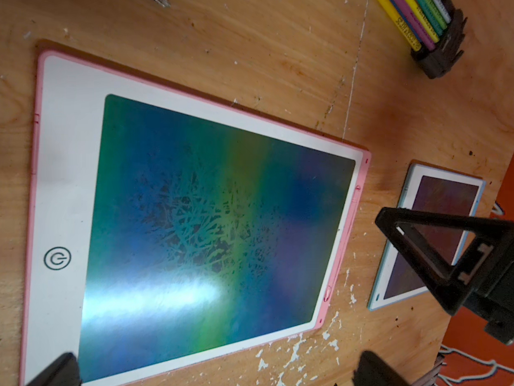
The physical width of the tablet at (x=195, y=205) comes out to 18.8 centimeters.
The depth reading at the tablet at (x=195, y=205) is 19.0 centimeters.
